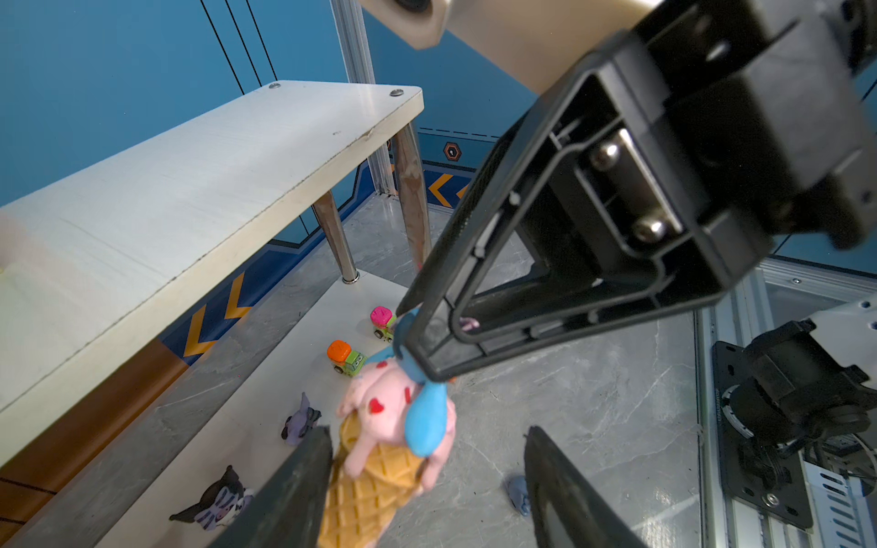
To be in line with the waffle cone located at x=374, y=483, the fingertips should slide 1.5 cm to the left.
